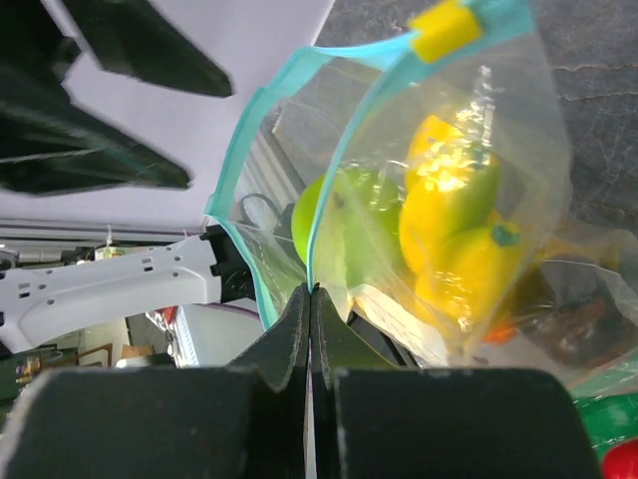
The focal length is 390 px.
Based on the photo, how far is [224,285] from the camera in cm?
41.3

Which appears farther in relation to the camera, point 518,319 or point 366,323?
point 366,323

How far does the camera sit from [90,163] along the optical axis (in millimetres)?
166

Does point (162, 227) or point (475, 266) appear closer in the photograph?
point (475, 266)

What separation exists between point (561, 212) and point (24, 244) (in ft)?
2.54

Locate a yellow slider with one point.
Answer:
[445, 28]

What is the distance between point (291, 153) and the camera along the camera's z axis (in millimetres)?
582

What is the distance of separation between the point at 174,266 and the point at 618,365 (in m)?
0.38

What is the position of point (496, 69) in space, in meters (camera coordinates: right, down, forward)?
(0.152, -0.145, 0.327)

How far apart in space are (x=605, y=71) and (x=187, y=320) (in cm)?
80.7

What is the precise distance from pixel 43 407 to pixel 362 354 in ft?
0.20

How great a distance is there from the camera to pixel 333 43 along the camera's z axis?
20.16 inches

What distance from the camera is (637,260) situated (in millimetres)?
259

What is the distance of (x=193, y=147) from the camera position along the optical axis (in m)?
0.68

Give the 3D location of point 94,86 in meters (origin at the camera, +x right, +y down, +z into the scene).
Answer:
(-0.311, -0.215, 0.539)

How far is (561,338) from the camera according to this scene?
28.0 centimetres

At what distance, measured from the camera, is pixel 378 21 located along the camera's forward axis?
451 mm

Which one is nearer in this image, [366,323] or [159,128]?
[366,323]
